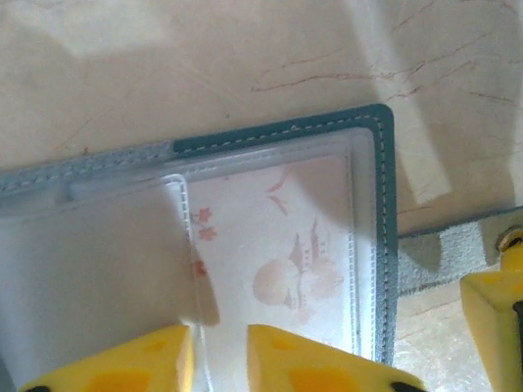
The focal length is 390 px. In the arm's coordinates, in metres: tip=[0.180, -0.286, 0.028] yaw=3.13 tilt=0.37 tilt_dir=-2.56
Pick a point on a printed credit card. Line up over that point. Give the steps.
Printed credit card: at (289, 247)
Where the gripper would land: (207, 325)
Gap right in the image ≈ 0.024 m
Gap up in the image ≈ 0.018 m
Image right, in the arm's axes = (cos(yaw), sin(yaw)) = (cos(3.13), sin(3.13)) = (-1.000, 0.012)
Image up, in the arm's axes = (-sin(yaw), cos(yaw)) = (-0.012, -1.000)
Move = gap right * image right + gap up * image up = 0.024 * (-1.000, 0.012) + 0.018 * (-0.012, -1.000) = (-0.024, -0.018) m
New position = tip + move = (0.180, -0.286) + (-0.024, -0.018) = (0.156, -0.304) m
Length of the move = sqrt((-0.024)^2 + (-0.018)^2) = 0.030 m
Lined up before the move (within 0.02 m)? 0.030 >= 0.02, so no
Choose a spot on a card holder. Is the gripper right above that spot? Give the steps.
Card holder: at (379, 208)
Where the gripper would land: (207, 325)
Gap right in the image ≈ 0.052 m
Gap up in the image ≈ 0.027 m
Image right, in the arm's axes = (cos(yaw), sin(yaw)) = (cos(3.13), sin(3.13)) = (-1.000, 0.012)
Image up, in the arm's axes = (-sin(yaw), cos(yaw)) = (-0.012, -1.000)
Move = gap right * image right + gap up * image up = 0.052 * (-1.000, 0.012) + 0.027 * (-0.012, -1.000) = (-0.052, -0.026) m
New position = tip + move = (0.180, -0.286) + (-0.052, -0.026) = (0.128, -0.312) m
Length of the move = sqrt((-0.052)^2 + (-0.026)^2) = 0.058 m
Lined up (within 0.02 m)? 0.058 >= 0.02, so no
